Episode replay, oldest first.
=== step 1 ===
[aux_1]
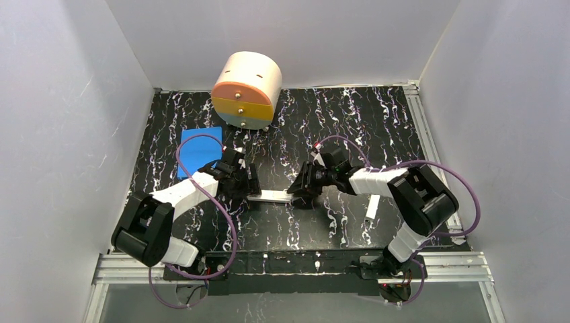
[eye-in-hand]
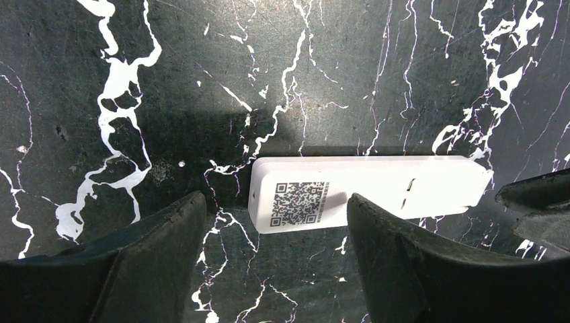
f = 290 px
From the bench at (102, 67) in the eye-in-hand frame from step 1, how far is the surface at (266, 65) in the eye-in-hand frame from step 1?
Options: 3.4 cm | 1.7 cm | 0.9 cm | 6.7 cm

6.7 cm

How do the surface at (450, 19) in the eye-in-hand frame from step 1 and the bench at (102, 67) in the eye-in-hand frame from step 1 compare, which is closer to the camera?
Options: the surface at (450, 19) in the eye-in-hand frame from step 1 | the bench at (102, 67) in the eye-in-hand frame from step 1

the bench at (102, 67) in the eye-in-hand frame from step 1

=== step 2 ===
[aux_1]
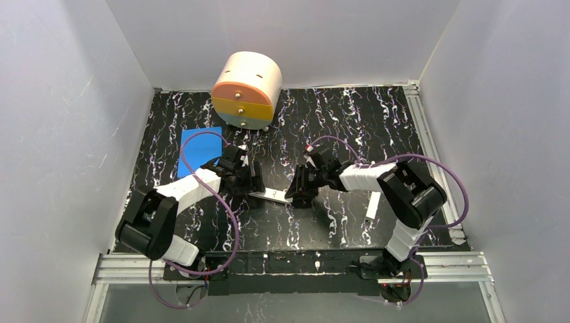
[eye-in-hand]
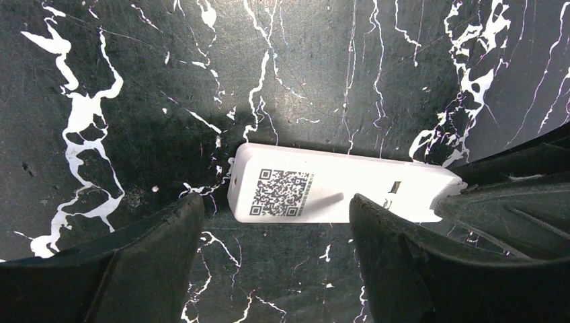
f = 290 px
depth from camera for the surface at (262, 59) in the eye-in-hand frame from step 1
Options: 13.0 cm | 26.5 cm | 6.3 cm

13.0 cm

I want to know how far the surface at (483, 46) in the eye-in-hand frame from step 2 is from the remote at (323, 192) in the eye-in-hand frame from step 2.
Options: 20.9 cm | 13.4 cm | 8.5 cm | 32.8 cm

13.4 cm

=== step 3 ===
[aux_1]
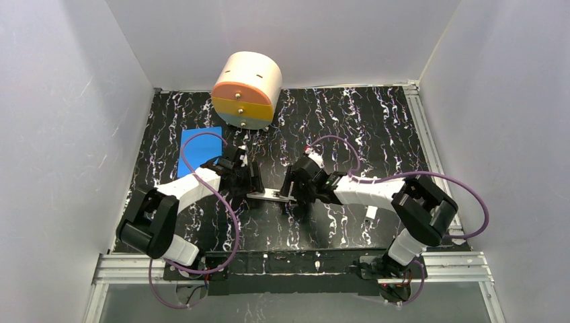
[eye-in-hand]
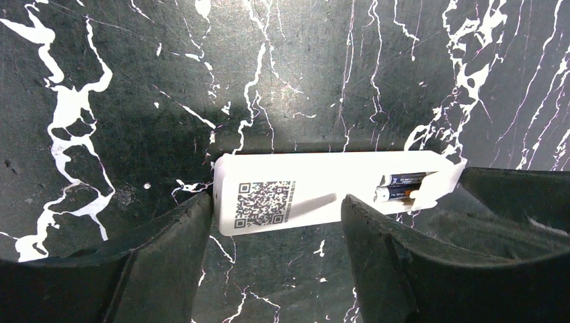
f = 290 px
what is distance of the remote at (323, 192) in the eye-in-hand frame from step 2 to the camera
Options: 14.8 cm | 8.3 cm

14.8 cm

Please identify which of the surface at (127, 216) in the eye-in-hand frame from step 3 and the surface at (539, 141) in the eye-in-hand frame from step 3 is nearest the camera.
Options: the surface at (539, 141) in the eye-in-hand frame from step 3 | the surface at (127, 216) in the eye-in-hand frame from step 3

the surface at (127, 216) in the eye-in-hand frame from step 3

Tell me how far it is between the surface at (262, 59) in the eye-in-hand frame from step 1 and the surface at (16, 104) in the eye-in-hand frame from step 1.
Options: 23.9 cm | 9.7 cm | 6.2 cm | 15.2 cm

9.7 cm

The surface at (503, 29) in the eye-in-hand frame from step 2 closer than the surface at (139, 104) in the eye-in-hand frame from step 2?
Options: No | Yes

No

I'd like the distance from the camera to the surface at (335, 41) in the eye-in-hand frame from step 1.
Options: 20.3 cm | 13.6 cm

13.6 cm

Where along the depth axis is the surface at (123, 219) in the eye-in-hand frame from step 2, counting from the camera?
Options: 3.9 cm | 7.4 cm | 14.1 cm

14.1 cm

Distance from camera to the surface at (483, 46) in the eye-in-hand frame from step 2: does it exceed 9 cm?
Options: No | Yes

Yes

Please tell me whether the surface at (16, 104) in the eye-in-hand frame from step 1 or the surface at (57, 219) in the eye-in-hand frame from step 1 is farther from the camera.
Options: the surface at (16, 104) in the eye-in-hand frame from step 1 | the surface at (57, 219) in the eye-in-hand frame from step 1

the surface at (57, 219) in the eye-in-hand frame from step 1

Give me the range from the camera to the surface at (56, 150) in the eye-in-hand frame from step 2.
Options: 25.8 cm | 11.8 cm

11.8 cm

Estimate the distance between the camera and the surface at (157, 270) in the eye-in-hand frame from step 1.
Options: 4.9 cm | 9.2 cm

9.2 cm

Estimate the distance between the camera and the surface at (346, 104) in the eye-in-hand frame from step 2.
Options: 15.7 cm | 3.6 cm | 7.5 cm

15.7 cm

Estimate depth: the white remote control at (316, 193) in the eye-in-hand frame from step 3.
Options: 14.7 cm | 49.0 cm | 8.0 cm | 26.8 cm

14.7 cm

